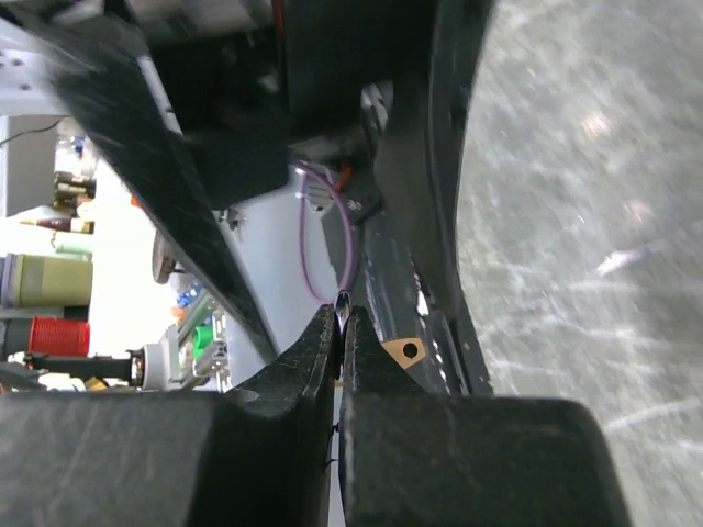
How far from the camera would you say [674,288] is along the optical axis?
223 mm

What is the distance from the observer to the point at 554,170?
0.936 ft

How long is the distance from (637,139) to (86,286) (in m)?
2.462

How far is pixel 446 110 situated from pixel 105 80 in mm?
97

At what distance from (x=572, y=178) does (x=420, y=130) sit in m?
0.177

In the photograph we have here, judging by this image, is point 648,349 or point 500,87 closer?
point 648,349

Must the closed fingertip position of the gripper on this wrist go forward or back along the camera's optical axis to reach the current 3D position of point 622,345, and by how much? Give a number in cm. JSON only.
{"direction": "forward", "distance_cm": 9.3}

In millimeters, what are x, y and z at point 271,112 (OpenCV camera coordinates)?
(-29, -50, 144)

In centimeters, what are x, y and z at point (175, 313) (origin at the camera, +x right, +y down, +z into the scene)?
(-95.2, 27.0, 222.2)

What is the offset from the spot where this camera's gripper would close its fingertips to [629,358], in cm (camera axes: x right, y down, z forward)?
(15.6, 3.6, 8.9)

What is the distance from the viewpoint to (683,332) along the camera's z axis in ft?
0.717

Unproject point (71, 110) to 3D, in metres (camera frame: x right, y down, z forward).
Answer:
(-0.066, -0.034, 0.098)

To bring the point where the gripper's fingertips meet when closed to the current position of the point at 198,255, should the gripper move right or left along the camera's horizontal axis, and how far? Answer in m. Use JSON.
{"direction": "left", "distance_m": 0.043}

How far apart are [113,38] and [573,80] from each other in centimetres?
27.5

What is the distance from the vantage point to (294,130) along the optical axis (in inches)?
6.21

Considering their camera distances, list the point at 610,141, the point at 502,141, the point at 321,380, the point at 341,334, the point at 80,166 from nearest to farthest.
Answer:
the point at 321,380
the point at 341,334
the point at 610,141
the point at 502,141
the point at 80,166

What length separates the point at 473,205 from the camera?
34.0 centimetres

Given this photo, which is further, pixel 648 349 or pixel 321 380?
pixel 648 349

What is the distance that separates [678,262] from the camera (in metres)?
0.223

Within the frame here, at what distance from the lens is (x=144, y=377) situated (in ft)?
3.145

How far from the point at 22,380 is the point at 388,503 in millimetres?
1024

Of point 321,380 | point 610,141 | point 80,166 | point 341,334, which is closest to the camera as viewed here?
point 321,380

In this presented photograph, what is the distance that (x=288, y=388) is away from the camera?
7.9 centimetres

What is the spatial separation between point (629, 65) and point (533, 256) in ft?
0.414

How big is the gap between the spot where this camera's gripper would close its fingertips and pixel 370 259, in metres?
0.292

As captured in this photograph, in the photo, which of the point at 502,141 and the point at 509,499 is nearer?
the point at 509,499

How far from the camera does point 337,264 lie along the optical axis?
0.486 metres
